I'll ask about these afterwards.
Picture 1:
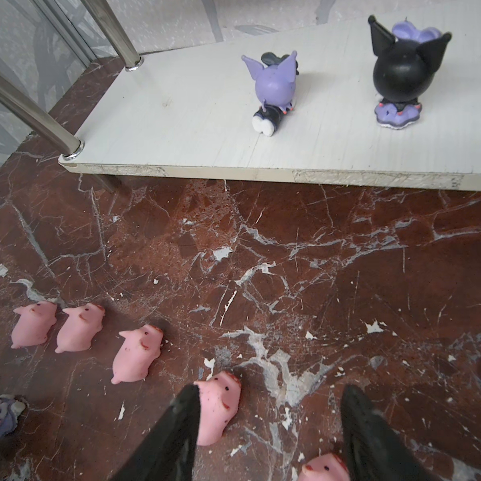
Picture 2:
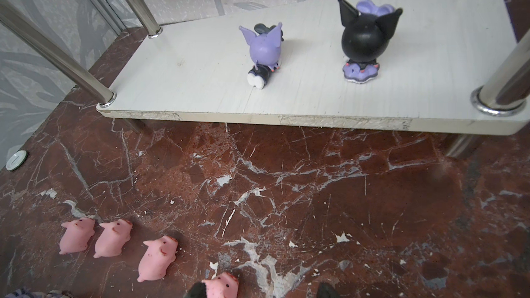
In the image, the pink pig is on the left.
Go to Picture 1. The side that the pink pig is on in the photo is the left.
